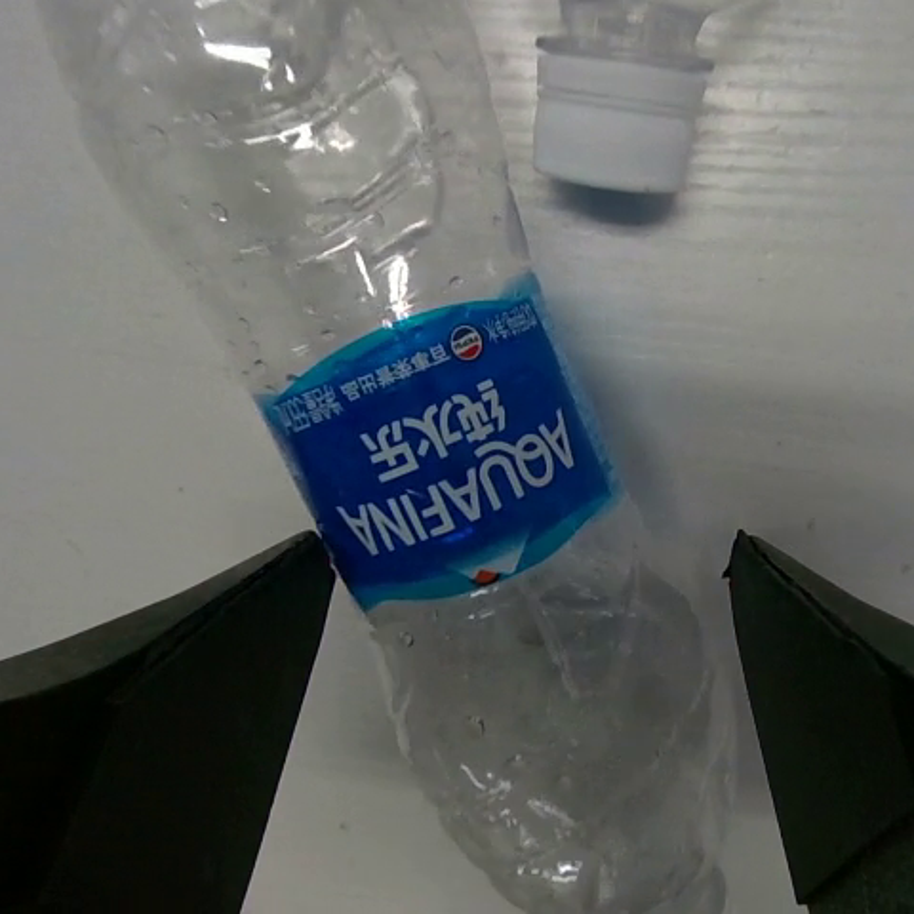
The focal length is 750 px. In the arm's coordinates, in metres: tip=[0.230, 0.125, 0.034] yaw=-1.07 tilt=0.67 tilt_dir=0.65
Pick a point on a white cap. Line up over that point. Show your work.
White cap: pixel (614, 124)
Where the gripper would land: (528, 551)
Offset right in the image ≈ 0.015 m
Offset up in the image ≈ 0.078 m
Image right, in the arm's axes = (cos(yaw), sin(yaw)) = (cos(-1.07), sin(-1.07)) = (0.480, -0.877)
Image up, in the arm's axes = (-sin(yaw), cos(yaw)) = (0.877, 0.480)
Move = offset right × image right + offset up × image up = 0.015 × (0.480, -0.877) + 0.078 × (0.877, 0.480) = (0.076, 0.024) m
New position = tip + move = (0.230, 0.125) + (0.076, 0.024) = (0.306, 0.149) m
Distance to move = √(0.076² + 0.024²) = 0.080 m
Lined up before the move (within 0.02 m)? 0.080 ≥ 0.02, so no
